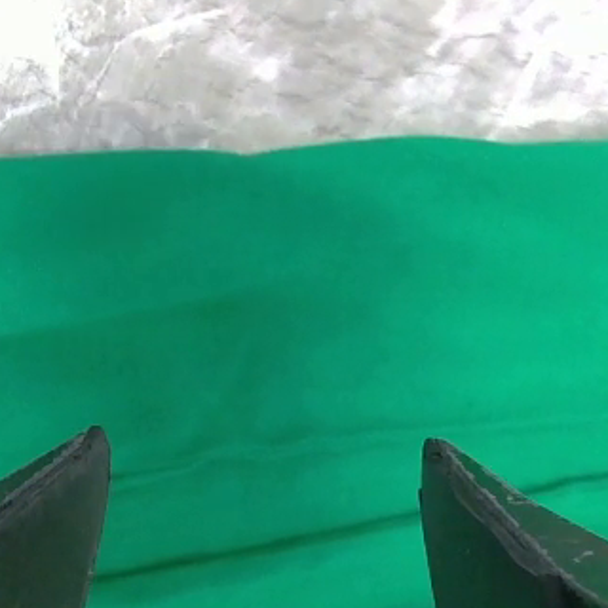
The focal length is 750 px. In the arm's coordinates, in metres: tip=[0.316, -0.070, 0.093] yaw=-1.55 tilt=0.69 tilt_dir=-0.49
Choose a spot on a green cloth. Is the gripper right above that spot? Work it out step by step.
Green cloth: pixel (295, 284)
Spot straight below the gripper: (173, 350)
Offset right in the image ≈ 0.036 m
Offset up in the image ≈ 0.018 m
Image right, in the arm's axes = (cos(yaw), sin(yaw)) = (cos(-1.55), sin(-1.55)) = (0.021, -1.000)
Image up, in the arm's axes = (-sin(yaw), cos(yaw)) = (1.000, 0.021)
Move = offset right * image right + offset up * image up = 0.036 * (0.021, -1.000) + 0.018 * (1.000, 0.021) = (0.019, -0.036) m
Goal = tip + move = (0.316, -0.070) + (0.019, -0.036) = (0.335, -0.106) m
Length of the move = sqrt(0.019^2 + (-0.036)^2) = 0.041 m
Lined up (within 0.02 m)? 0.041 >= 0.02, so no
